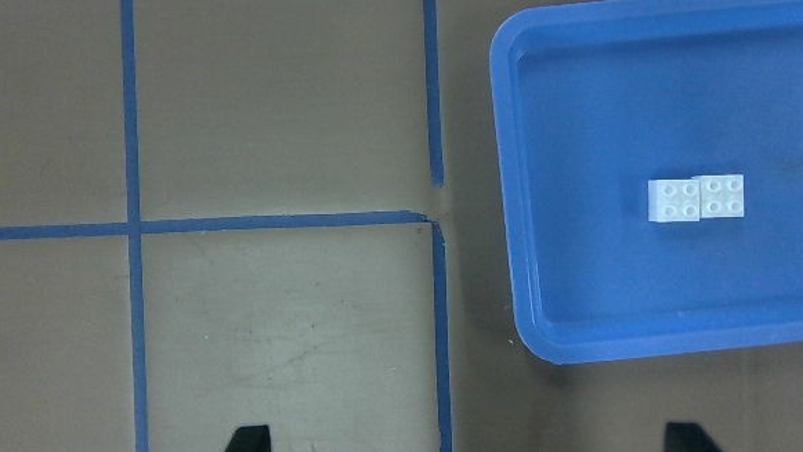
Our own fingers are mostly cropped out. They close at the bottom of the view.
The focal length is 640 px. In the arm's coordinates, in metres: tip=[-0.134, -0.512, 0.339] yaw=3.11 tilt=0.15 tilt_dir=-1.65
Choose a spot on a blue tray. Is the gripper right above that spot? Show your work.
Blue tray: pixel (621, 94)
Spot straight below the gripper: (438, 292)
Offset right in the image ≈ 0.147 m
Offset up in the image ≈ 0.153 m
Image right, in the arm's axes = (cos(yaw), sin(yaw)) = (cos(3.11), sin(3.11)) = (-1.000, 0.032)
Image up, in the arm's axes = (-sin(yaw), cos(yaw)) = (-0.032, -1.000)
Move = offset right × image right + offset up × image up = 0.147 × (-1.000, 0.032) + 0.153 × (-0.032, -1.000) = (-0.152, -0.148) m
Target = tip + move = (-0.134, -0.512) + (-0.152, -0.148) = (-0.286, -0.660) m
Distance to move = √((-0.152)² + (-0.148)²) = 0.212 m
Lined up (within 0.02 m)? 0.212 ≥ 0.02, so no
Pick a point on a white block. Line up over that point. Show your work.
White block: pixel (673, 199)
Spot straight below the gripper: (438, 292)
Offset right in the image ≈ 0.180 m
Offset up in the image ≈ 0.069 m
Image right, in the arm's axes = (cos(yaw), sin(yaw)) = (cos(3.11), sin(3.11)) = (-1.000, 0.032)
Image up, in the arm's axes = (-sin(yaw), cos(yaw)) = (-0.032, -1.000)
Move = offset right × image right + offset up × image up = 0.180 × (-1.000, 0.032) + 0.069 × (-0.032, -1.000) = (-0.182, -0.063) m
Target = tip + move = (-0.134, -0.512) + (-0.182, -0.063) = (-0.316, -0.575) m
Distance to move = √((-0.182)² + (-0.063)²) = 0.193 m
Already lined up (within 0.02 m)? 0.193 ≥ 0.02, so no
